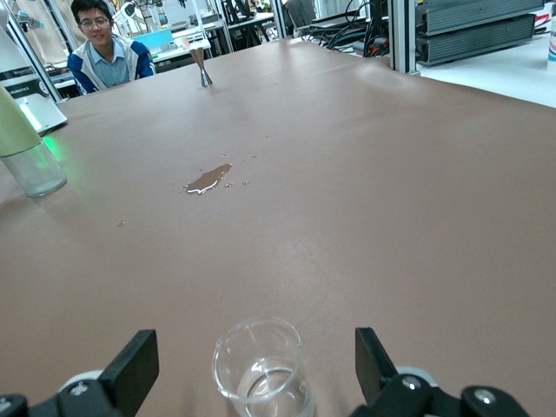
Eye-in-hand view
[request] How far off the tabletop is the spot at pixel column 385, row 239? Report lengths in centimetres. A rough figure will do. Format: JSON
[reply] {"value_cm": 0}
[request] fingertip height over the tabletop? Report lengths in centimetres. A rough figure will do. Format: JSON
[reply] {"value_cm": 8}
